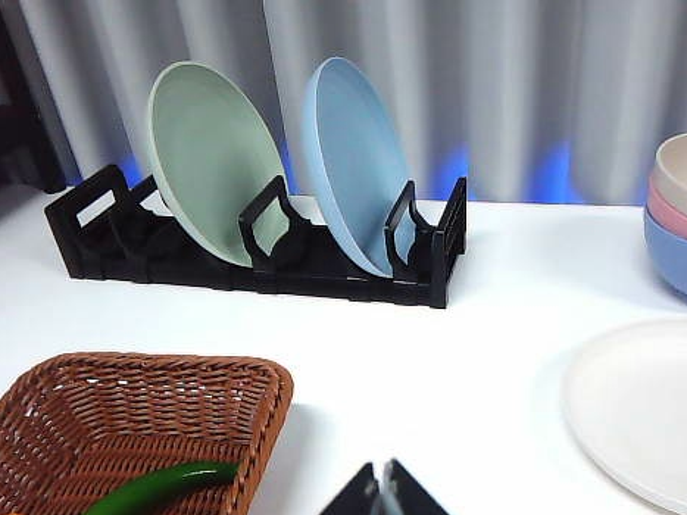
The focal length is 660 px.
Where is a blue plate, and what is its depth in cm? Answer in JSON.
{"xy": [358, 155], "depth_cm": 62.6}
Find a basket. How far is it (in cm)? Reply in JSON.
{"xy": [63, 427], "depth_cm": 46.5}
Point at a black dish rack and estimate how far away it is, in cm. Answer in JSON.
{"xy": [269, 258], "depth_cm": 65.7}
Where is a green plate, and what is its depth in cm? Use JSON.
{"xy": [216, 155], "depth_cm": 66.4}
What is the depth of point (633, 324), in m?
0.53
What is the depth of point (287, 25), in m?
0.69
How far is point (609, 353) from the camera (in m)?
0.52
